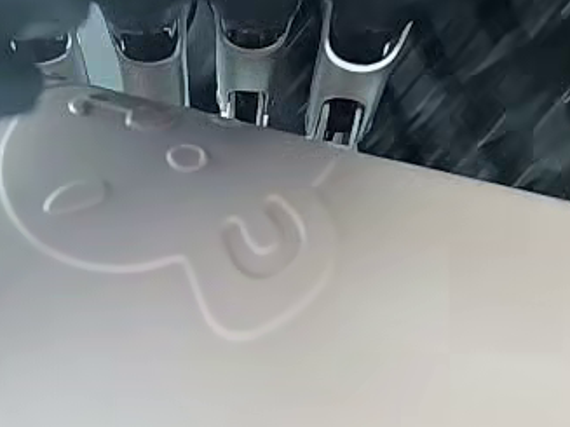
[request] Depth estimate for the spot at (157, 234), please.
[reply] 7.6 centimetres.
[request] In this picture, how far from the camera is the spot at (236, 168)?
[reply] 8.4 centimetres.
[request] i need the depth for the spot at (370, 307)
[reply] 7.5 centimetres.
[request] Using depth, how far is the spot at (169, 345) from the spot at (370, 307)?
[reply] 2.7 centimetres.
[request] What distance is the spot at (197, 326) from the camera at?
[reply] 7.1 centimetres.
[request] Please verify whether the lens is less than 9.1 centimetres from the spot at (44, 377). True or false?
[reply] True.
